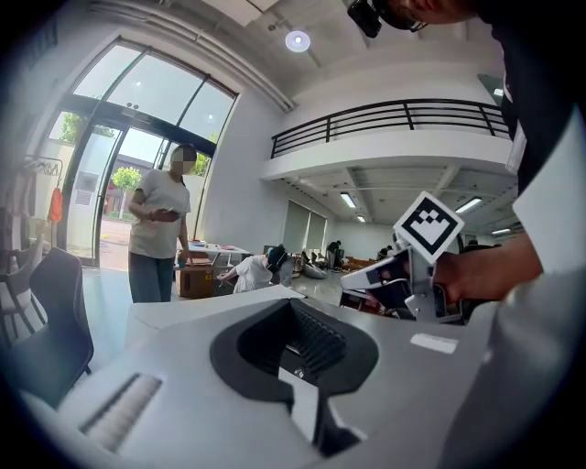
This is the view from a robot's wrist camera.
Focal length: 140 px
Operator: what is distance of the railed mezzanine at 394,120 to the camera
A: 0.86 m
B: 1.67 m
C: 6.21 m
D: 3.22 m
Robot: B
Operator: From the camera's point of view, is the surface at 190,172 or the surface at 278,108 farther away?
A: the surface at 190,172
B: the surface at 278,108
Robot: B
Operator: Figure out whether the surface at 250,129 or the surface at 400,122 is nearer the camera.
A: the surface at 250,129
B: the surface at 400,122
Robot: B
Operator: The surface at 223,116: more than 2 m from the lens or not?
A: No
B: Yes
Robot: B
